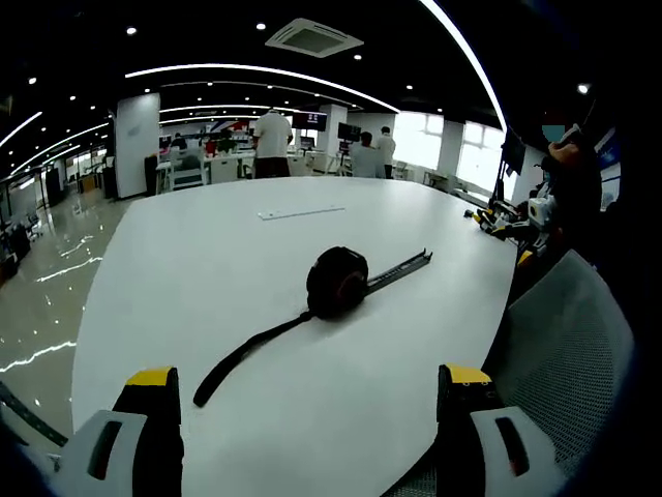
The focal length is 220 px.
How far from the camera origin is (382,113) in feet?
17.31

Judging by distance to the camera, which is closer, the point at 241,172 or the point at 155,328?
the point at 155,328

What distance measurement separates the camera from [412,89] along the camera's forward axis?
3.43 m

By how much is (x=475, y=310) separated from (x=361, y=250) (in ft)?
0.90

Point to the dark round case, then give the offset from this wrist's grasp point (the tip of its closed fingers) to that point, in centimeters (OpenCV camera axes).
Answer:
(337, 283), offset (1.9, -3.4, 14.8)

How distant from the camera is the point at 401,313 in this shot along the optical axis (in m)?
0.31

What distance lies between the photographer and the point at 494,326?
0.28 meters

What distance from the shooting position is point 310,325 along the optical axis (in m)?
0.28

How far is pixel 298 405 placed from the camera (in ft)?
0.59

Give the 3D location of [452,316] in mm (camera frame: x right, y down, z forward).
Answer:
(221, 89, 307)

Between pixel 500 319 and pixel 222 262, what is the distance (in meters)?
0.54

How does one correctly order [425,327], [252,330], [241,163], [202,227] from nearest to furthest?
1. [252,330]
2. [425,327]
3. [202,227]
4. [241,163]

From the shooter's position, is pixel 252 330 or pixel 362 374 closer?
pixel 362 374

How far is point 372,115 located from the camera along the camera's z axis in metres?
5.54

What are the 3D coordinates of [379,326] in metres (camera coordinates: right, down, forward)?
(0.082, 0.088, 0.284)

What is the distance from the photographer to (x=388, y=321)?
0.960 ft

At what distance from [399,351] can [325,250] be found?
0.877 feet

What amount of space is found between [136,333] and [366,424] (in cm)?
30.0
